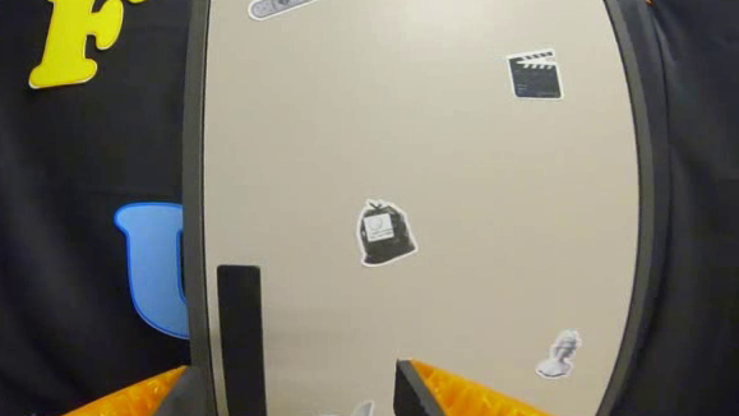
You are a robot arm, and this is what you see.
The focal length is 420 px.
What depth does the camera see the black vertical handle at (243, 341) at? The camera is 30.8 centimeters from the black vertical handle at (243, 341).
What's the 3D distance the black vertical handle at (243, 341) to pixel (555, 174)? About 29.3 centimeters.
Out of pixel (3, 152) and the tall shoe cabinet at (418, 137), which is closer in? It looks like the tall shoe cabinet at (418, 137) is nearer.
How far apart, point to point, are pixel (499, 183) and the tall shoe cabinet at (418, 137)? It comes to 7.5 centimeters.
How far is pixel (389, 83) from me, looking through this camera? Roughly 30.9 centimeters from the viewpoint.
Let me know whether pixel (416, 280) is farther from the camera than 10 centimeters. Yes.
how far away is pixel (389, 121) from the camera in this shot 31.0 centimeters.
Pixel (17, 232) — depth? It's about 64.2 centimeters away.
